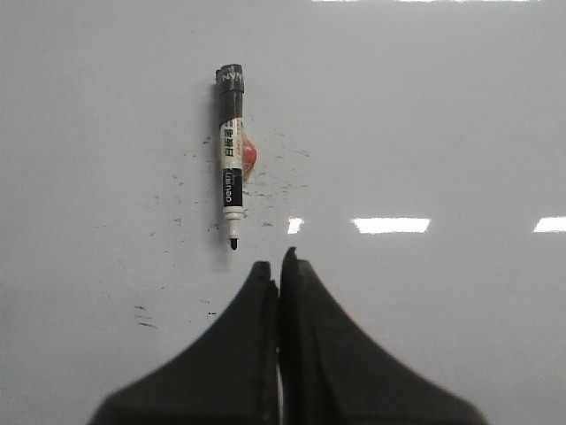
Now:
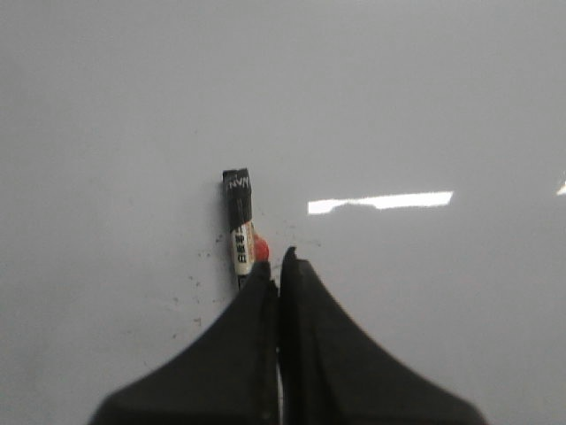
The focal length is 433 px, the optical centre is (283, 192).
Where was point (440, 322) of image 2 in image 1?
[424, 241]
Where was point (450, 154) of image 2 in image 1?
[443, 78]
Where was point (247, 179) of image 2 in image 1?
[240, 75]
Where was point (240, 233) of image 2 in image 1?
[229, 127]
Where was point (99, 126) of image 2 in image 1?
[92, 18]
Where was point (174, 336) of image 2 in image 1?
[152, 233]
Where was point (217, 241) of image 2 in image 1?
[205, 143]
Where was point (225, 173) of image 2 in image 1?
[218, 71]
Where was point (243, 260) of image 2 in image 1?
[230, 154]
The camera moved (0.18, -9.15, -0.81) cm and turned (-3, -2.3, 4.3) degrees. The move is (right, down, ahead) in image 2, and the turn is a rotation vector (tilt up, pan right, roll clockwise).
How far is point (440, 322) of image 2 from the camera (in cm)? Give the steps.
In image 1: (424, 241)
Lens distortion: small
Without the rotation = (424, 241) rotated by (3, 2.3, -4.3) degrees = (445, 207)
Disparity in y = 207 - 322 = -115 px
Pixels from centre = 207 - 192 = 15 px
Depth = (focal length * move down - pixels from centre * move ahead) / disparity = (433 * (-9.15) - 15 * (-0.81)) / (-115) = (-3961.95 - (-12.15)) / (-115) = -3949.8 / (-115) = 34.3 cm
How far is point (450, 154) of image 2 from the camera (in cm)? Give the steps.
In image 1: (443, 78)
Lens distortion: small
Without the rotation = (443, 78) rotated by (3, 2.3, -4.3) degrees = (456, 39)
Disparity in y = 39 - 154 = -115 px
Pixels from centre = 39 - 192 = -153 px
Depth = (focal length * move down - pixels from centre * move ahead) / disparity = (433 * (-9.15) - (-153) * (-0.81)) / (-115) = (-3961.95 - 123.93) / (-115) = -4085.88 / (-115) = 35.5 cm
